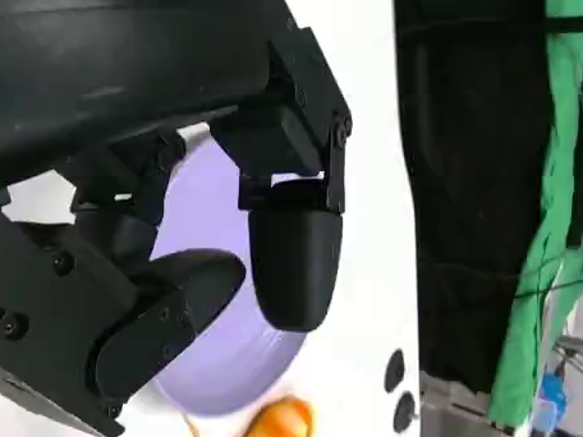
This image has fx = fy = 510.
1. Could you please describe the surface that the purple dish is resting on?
A white tabletop
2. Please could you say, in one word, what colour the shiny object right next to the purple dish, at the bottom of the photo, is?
Orange
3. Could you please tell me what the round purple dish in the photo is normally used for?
Holding or serving food
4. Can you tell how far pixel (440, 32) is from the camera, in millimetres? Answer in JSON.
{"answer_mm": 793}
